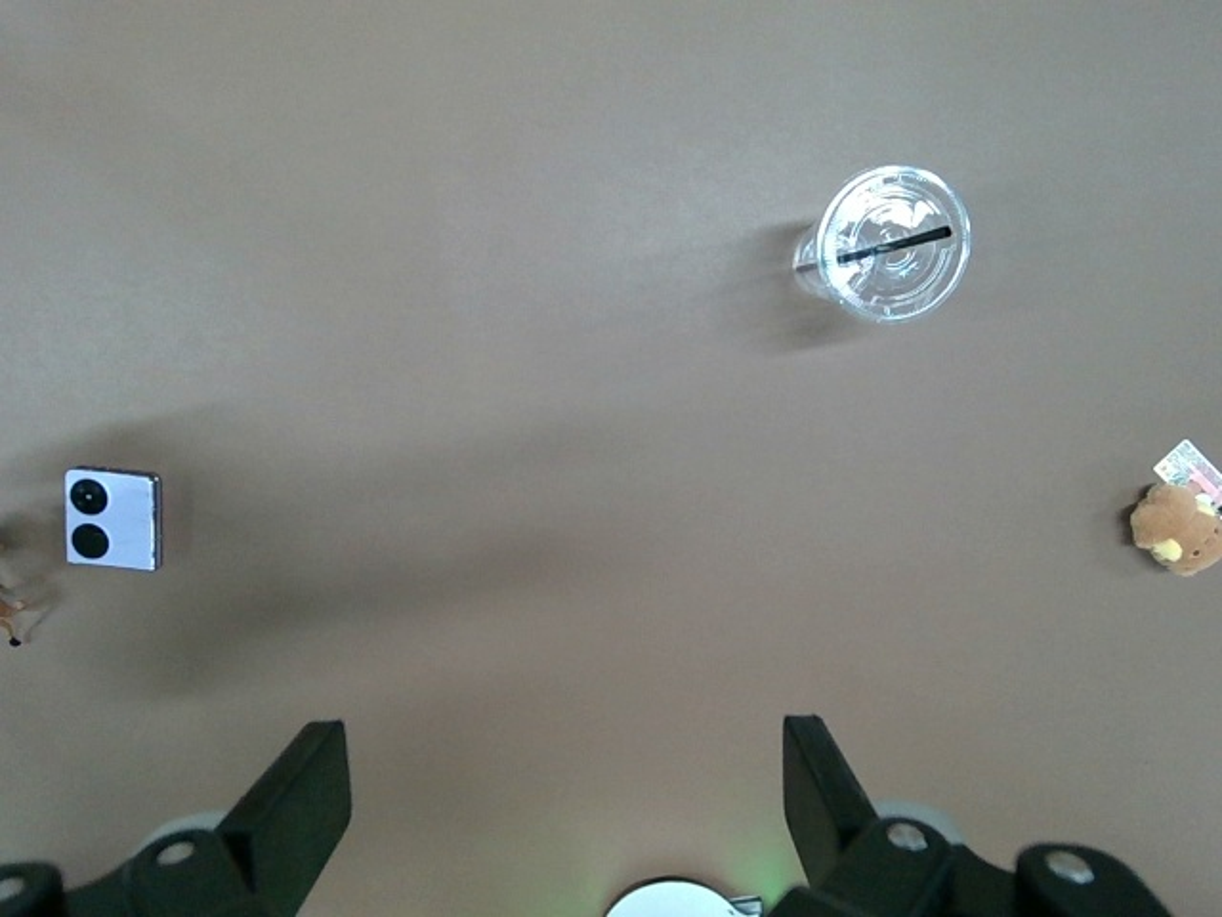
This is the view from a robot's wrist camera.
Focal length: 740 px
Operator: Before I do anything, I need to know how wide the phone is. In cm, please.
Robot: Roughly 8.0 cm
